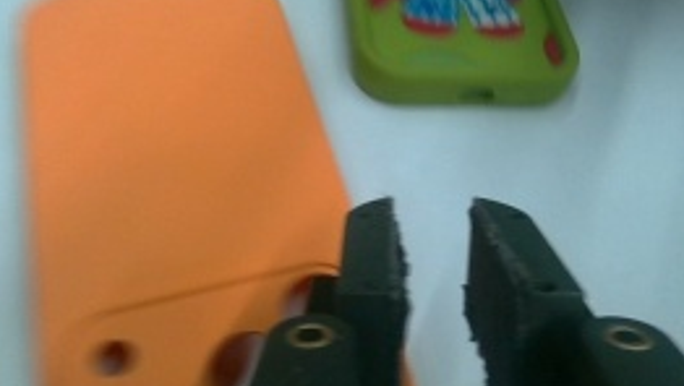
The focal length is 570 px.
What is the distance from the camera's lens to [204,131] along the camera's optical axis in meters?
0.153

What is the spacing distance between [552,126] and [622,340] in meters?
0.125

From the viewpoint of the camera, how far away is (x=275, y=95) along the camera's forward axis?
16.2 centimetres

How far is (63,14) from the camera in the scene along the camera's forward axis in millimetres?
169

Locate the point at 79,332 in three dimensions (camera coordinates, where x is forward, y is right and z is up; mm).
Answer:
(119, -53, -29)

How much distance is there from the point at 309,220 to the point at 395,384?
0.226ft

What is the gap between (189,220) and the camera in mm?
138

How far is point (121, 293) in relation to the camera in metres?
0.127

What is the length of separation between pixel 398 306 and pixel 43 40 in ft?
0.449

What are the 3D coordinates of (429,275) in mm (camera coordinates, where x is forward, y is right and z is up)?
(149, 23, -22)

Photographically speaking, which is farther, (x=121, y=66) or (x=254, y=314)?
(x=121, y=66)

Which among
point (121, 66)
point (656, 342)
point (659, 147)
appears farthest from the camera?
point (659, 147)

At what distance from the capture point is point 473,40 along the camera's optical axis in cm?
18.3

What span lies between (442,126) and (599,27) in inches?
3.39

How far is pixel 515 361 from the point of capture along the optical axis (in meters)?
0.076

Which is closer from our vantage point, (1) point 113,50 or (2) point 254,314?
(2) point 254,314

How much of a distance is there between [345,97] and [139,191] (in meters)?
0.069

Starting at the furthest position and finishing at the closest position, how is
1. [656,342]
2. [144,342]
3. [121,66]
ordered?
[121,66]
[144,342]
[656,342]

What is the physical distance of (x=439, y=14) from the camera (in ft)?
0.615

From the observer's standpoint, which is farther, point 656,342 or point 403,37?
point 403,37

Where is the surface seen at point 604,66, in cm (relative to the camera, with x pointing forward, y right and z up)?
(19.9, 9.5, 4.6)

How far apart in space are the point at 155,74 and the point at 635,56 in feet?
0.548

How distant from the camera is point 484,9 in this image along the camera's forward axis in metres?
0.191
